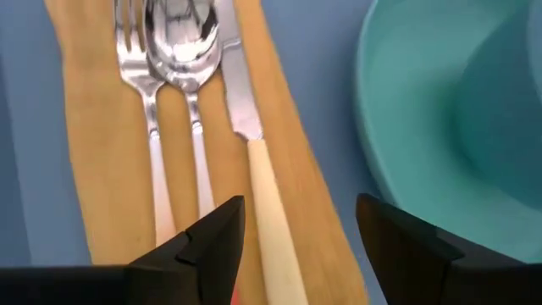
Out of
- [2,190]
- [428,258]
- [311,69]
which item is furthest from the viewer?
[311,69]

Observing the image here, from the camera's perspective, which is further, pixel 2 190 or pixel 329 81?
pixel 329 81

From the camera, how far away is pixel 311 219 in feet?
0.512

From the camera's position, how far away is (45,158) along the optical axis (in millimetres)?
131

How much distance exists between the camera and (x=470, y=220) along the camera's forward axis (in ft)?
0.628

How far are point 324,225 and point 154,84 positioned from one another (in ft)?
0.407

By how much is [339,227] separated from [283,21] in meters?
0.146

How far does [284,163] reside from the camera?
161 mm

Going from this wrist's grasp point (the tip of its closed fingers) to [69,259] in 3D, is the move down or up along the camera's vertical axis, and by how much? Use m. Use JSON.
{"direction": "down", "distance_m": 0.029}

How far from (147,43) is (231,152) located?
7.7cm

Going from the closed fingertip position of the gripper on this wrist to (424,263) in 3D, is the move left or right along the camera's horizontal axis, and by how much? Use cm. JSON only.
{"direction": "right", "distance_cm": 2.6}

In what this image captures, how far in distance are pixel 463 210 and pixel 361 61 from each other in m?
0.130

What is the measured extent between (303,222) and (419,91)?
136mm

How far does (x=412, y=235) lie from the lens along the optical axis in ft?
0.230

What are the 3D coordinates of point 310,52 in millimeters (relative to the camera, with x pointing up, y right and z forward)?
(73, 26, 193)

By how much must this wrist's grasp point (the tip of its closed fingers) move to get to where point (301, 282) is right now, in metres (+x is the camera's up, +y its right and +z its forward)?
(-0.047, 0.005, 0.033)

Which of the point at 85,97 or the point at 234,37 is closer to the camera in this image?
the point at 85,97

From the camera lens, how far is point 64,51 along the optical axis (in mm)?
140

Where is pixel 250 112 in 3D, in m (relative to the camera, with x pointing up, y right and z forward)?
(0.025, -0.014, 0.162)

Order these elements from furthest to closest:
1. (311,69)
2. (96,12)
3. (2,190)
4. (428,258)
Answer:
(311,69) → (96,12) → (2,190) → (428,258)

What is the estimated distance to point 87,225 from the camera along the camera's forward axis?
0.420 feet

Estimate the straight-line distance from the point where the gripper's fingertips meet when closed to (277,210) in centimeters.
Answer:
4.1

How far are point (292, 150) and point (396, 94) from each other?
0.315ft

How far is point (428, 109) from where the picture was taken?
0.662 feet

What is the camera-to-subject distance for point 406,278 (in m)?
0.073

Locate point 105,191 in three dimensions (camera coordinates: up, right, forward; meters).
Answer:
(-0.018, -0.082, 0.133)

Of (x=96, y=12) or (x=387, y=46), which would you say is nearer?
(x=96, y=12)
